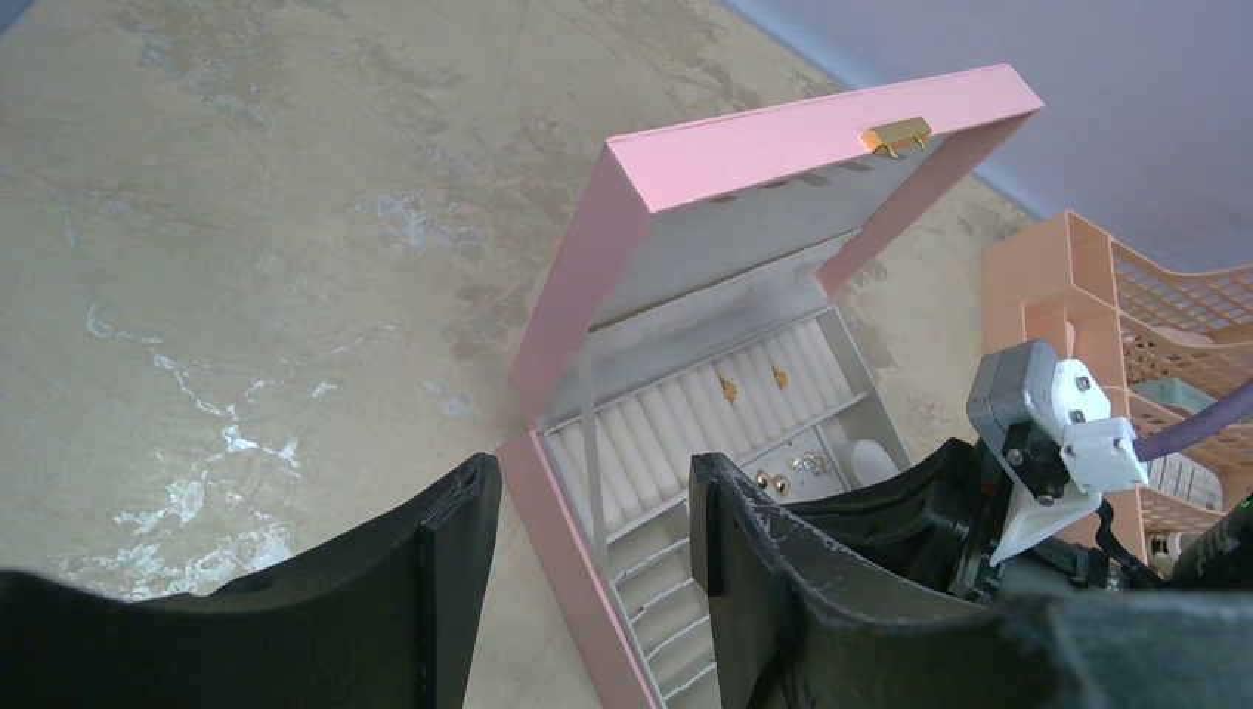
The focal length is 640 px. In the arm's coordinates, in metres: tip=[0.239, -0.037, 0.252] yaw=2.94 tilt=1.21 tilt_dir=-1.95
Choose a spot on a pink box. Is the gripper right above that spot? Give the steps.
Pink box: at (689, 355)
Going straight down, the gripper lands at: (440, 535)
Offset right in the picture ≈ 0.118 m
Offset up in the picture ≈ 0.100 m
Picture right, in the arm's axes = (cos(yaw), sin(yaw)) = (cos(2.94), sin(2.94)) = (-0.980, 0.200)
Picture up, in the arm's axes = (-sin(yaw), cos(yaw)) = (-0.200, -0.980)
Move = offset right × picture right + offset up × picture up = 0.118 × (-0.980, 0.200) + 0.100 × (-0.200, -0.980) = (-0.136, -0.074) m
Target = tip + move = (0.239, -0.037) + (-0.136, -0.074) = (0.103, -0.111) m
Length of the move = √((-0.136)² + (-0.074)²) = 0.155 m
Lined up (within 0.02 m)? 0.155 ≥ 0.02, so no
